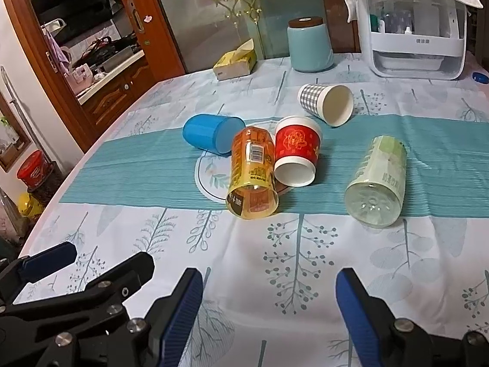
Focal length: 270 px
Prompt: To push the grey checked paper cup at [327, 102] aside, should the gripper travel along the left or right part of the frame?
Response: Right

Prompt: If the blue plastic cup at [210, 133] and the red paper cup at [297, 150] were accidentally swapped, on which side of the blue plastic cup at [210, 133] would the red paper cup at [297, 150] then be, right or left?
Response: Left

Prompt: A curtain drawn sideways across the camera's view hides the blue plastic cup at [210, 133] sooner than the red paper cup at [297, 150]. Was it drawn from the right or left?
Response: Left

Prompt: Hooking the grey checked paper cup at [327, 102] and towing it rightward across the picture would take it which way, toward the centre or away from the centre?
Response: Away from the centre

